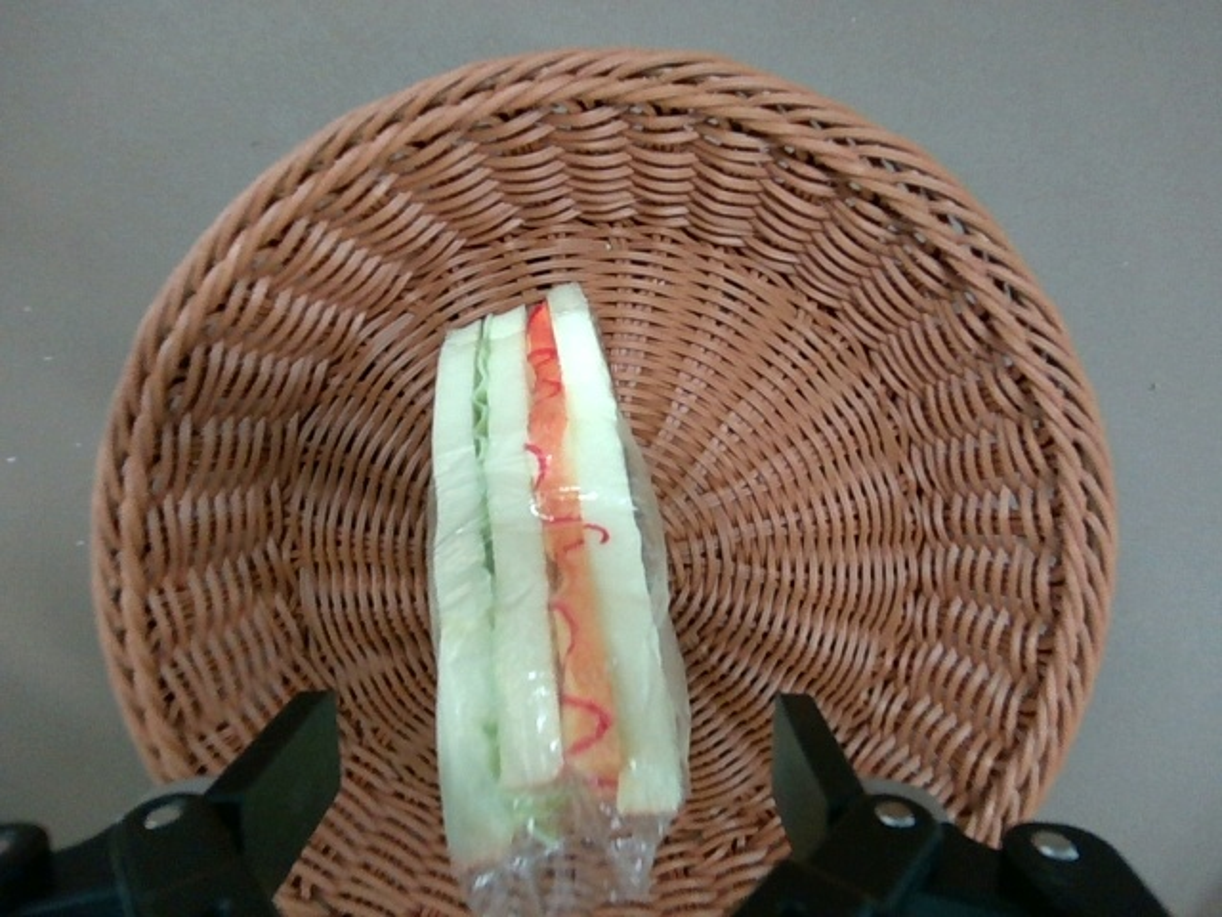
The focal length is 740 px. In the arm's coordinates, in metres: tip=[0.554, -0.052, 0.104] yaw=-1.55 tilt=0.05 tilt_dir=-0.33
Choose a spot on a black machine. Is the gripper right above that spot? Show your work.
Black machine: at (210, 854)
Going straight down, the gripper lands at: (561, 705)
Offset right in the picture ≈ -0.043 m
Offset up in the picture ≈ 0.010 m (measured parallel to the ground, though from here the point appears below the landing spot)
Picture right, in the arm's axes = (cos(yaw), sin(yaw)) = (cos(-1.55), sin(-1.55)) = (0.021, -1.000)
Picture up, in the arm's axes = (-sin(yaw), cos(yaw)) = (1.000, 0.021)
Move = offset right · picture right + offset up · picture up = -0.043 · (0.021, -1.000) + 0.010 · (1.000, 0.021) = (0.009, 0.043) m
New position = tip + move = (0.554, -0.052) + (0.009, 0.043) = (0.563, -0.009) m
Distance to move = √(0.009² + 0.043²) = 0.044 m
Lined up (within 0.02 m)? 0.044 ≥ 0.02, so no
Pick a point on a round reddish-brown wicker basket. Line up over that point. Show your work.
Round reddish-brown wicker basket: at (854, 396)
Going straight down, the gripper lands at: (561, 705)
Offset right in the picture ≈ 0.094 m
Offset up in the picture ≈ 0.065 m
Picture right, in the arm's axes = (cos(yaw), sin(yaw)) = (cos(-1.55), sin(-1.55)) = (0.021, -1.000)
Picture up, in the arm's axes = (-sin(yaw), cos(yaw)) = (1.000, 0.021)
Move = offset right · picture right + offset up · picture up = 0.094 · (0.021, -1.000) + 0.065 · (1.000, 0.021) = (0.067, -0.093) m
New position = tip + move = (0.554, -0.052) + (0.067, -0.093) = (0.621, -0.145) m
Distance to move = √(0.067² + (-0.093)²) = 0.115 m
Lined up before moving (within 0.02 m)? 0.115 ≥ 0.02, so no
